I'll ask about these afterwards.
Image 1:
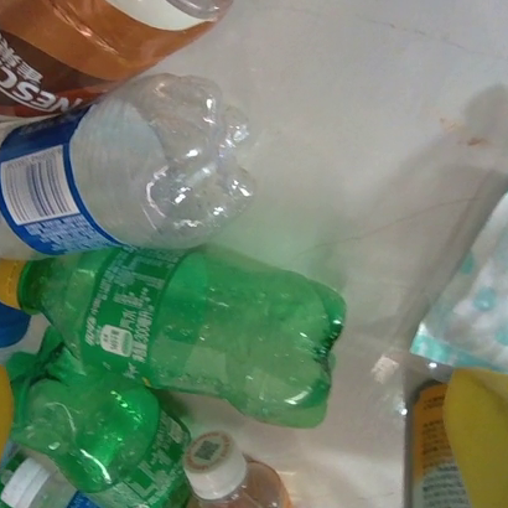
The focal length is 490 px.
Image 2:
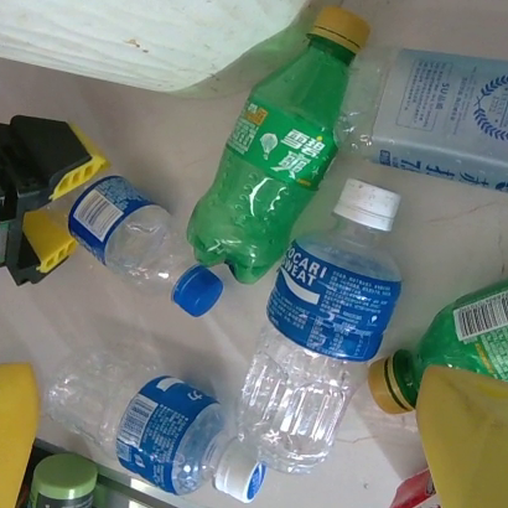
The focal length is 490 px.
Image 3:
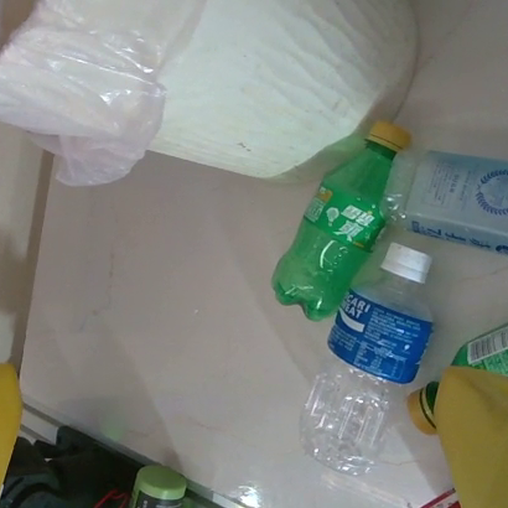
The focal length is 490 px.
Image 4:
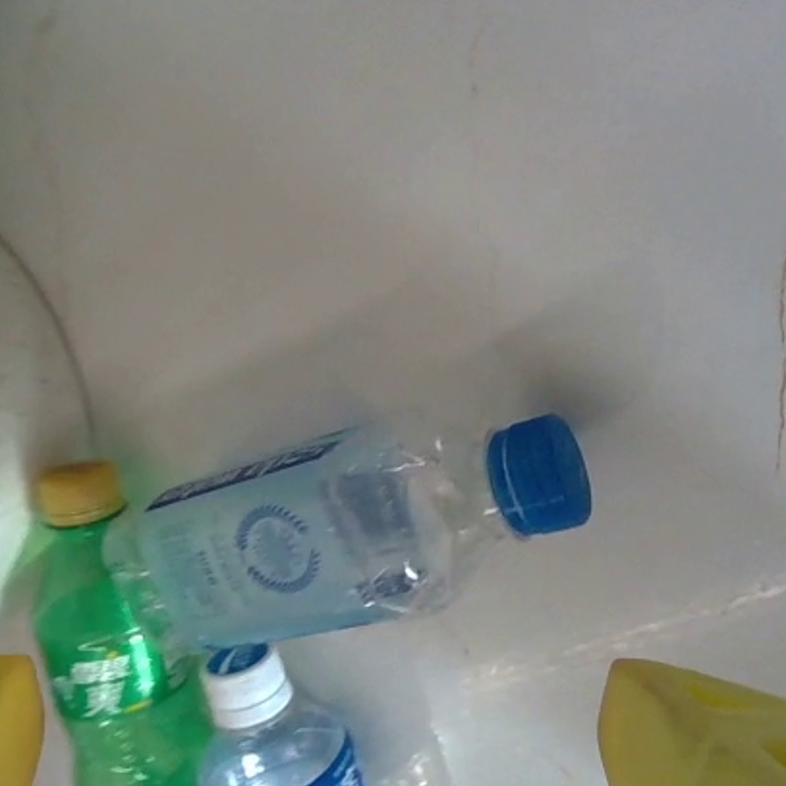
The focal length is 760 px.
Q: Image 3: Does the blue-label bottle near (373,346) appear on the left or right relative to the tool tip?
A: right
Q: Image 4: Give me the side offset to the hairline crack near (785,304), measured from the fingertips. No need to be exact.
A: 123 mm right
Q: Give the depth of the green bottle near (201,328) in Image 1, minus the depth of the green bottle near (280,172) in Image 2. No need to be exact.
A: -74 mm
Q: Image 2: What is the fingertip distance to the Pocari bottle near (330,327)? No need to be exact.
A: 157 mm
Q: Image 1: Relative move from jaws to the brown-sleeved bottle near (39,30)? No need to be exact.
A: 56 mm left, 57 mm up, 82 mm forward
